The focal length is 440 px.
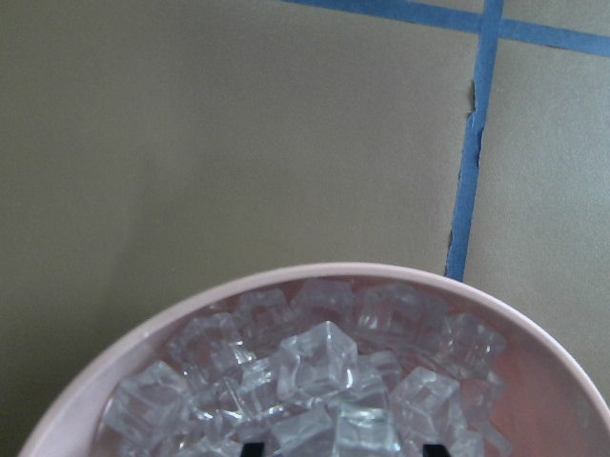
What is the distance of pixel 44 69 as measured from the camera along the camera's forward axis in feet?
0.672

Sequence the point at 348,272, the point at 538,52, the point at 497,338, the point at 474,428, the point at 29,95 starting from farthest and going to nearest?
1. the point at 538,52
2. the point at 29,95
3. the point at 474,428
4. the point at 497,338
5. the point at 348,272

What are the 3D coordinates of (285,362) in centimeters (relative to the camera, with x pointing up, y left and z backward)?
(-4.9, 0.7, -15.9)

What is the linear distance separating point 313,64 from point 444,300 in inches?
5.15

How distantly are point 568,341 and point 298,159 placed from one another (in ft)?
0.586

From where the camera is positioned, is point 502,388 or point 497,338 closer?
point 497,338

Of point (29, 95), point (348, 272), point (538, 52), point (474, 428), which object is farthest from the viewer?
point (538, 52)

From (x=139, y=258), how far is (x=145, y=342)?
0.064m

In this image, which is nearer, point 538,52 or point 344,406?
point 344,406

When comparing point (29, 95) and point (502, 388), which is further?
point (29, 95)

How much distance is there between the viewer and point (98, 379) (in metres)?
0.125

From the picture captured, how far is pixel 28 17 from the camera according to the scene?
0.202 meters

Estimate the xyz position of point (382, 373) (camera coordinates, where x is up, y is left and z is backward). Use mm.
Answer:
(-57, -30, -172)

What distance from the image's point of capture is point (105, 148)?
0.210 meters

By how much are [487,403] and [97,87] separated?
222 mm

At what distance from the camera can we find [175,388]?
16.7 centimetres

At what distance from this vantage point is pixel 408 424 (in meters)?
0.167

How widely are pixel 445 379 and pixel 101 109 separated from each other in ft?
0.632

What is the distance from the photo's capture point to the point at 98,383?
13.0 cm

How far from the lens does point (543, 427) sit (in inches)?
6.70

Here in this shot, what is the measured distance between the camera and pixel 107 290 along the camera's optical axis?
215 mm

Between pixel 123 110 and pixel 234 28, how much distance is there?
6.7cm

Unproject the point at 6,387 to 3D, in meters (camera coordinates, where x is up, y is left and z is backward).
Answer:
(-0.078, 0.146, -0.213)
